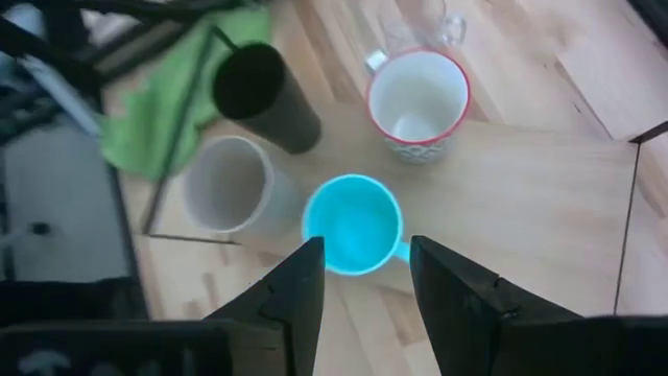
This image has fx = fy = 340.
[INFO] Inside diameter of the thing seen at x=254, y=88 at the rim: 7.2 centimeters
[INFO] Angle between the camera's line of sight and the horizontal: 71°
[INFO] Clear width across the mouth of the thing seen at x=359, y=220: 7.9 centimeters
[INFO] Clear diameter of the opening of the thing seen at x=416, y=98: 7.9 centimeters
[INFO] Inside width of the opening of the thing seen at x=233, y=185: 7.8 centimeters
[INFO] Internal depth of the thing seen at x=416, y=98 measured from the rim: 10.5 centimeters
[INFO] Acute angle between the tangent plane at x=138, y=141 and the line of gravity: 15°
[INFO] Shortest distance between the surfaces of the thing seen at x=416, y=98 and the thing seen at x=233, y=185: 9.3 centimeters
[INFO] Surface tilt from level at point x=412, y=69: 83°
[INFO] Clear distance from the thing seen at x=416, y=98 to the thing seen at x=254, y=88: 5.9 centimeters
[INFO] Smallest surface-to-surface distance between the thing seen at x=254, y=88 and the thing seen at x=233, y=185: 0.8 centimeters
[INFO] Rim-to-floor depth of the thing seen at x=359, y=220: 9.0 centimeters
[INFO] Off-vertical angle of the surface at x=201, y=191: 13°
